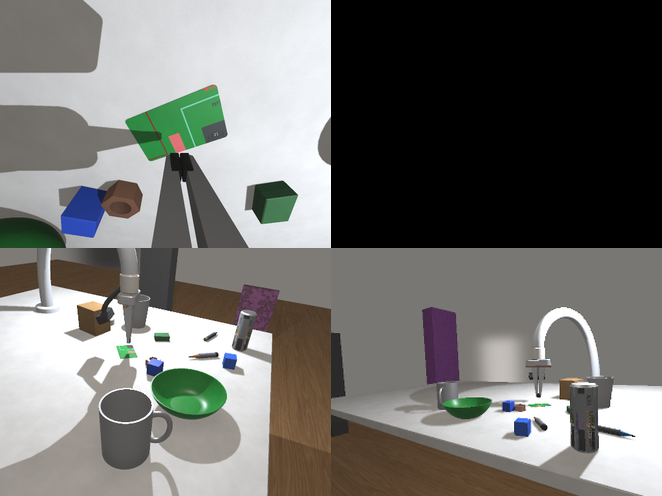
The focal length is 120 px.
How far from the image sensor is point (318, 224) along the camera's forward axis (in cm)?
19.1

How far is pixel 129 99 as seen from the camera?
0.103 metres

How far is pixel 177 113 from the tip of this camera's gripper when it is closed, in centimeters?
4.0

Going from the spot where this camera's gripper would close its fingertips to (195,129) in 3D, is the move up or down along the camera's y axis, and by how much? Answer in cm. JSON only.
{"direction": "up", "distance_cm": 2.0}

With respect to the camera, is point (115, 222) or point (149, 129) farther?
point (115, 222)

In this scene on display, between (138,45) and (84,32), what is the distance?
38 mm

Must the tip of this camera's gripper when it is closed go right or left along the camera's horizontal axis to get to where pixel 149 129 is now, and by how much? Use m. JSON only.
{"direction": "left", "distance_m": 0.025}

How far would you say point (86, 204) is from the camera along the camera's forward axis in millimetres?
134

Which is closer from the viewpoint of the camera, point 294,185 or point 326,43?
point 326,43

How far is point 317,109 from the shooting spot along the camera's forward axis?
107 mm

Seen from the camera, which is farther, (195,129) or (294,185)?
(294,185)

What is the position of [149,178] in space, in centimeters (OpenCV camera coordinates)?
(-2.0, 6.5, 14.4)

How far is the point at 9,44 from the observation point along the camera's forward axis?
0.085 metres

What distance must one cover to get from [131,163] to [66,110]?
0.080 m

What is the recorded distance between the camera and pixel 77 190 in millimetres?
153

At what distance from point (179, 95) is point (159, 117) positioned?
27mm

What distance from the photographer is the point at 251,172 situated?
5.53 inches

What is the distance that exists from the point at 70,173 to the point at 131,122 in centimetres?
10.3

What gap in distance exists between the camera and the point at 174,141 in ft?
0.396

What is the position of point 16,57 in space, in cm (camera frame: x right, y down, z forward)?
(-11.1, -4.9, 8.9)

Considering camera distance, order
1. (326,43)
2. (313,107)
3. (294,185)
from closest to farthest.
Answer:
(326,43) < (313,107) < (294,185)

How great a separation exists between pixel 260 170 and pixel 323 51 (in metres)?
0.120

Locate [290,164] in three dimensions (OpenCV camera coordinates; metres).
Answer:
(0.141, 0.046, 0.135)

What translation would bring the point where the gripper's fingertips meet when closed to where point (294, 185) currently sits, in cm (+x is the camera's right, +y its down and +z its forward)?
(15.3, 5.3, 6.3)

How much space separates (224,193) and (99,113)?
0.586 feet

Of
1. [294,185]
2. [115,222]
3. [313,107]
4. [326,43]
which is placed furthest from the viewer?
[115,222]

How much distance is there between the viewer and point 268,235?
0.206 meters
